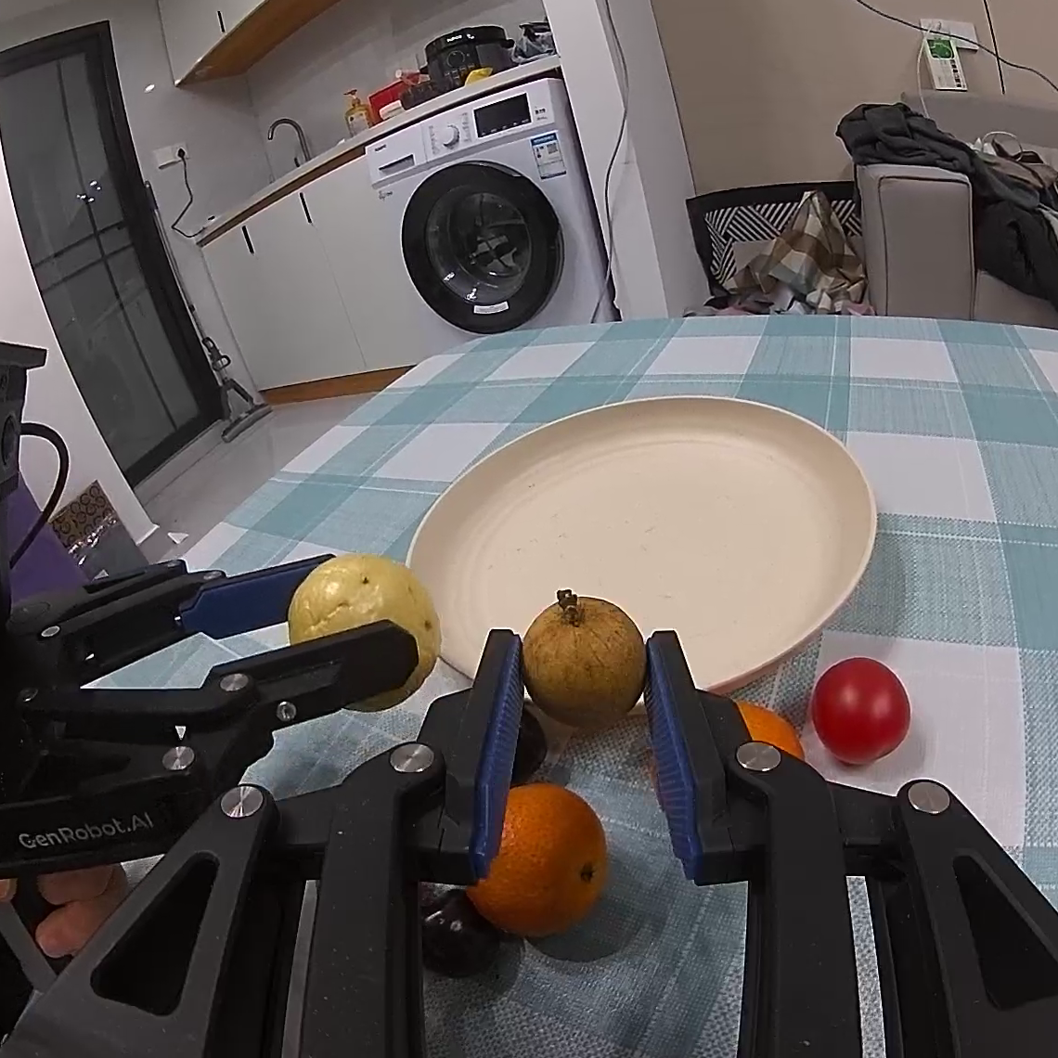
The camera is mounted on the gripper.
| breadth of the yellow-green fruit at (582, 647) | 2.4 cm |
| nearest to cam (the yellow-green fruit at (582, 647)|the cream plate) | the yellow-green fruit |
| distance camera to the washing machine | 121.5 cm |
